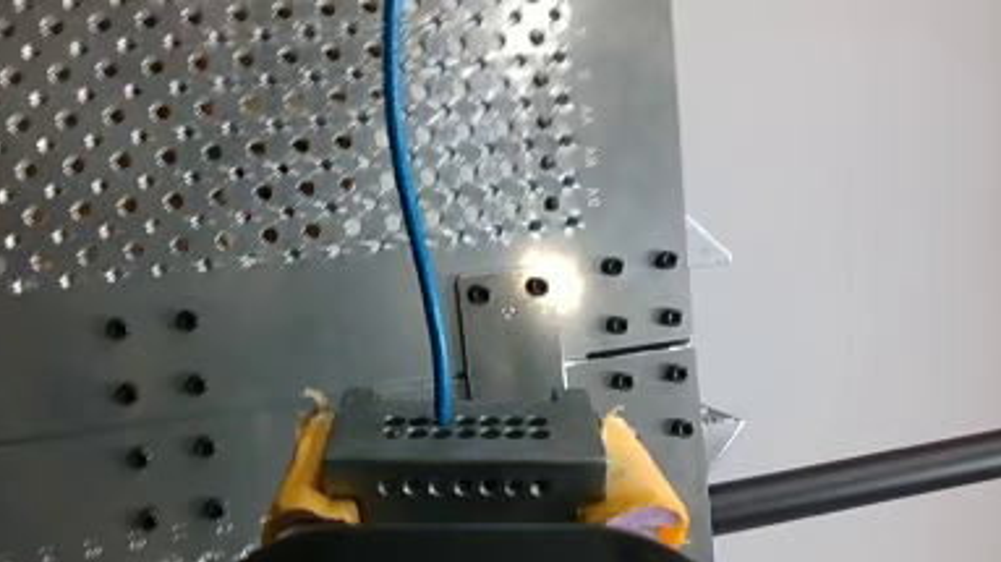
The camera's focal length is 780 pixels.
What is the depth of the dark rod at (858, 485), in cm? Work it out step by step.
Physical size ≈ 2.8 cm
Edge pixels: (853, 459), (863, 505)
Size in the image = √((863 - 853)² + (505 - 459)²) = 47 px
Distance from the camera = focal length × physical size / size in the image = 780 × 2.8 / 47 = 46.5 cm
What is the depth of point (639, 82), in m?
0.398
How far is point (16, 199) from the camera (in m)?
0.350
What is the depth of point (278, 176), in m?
0.370
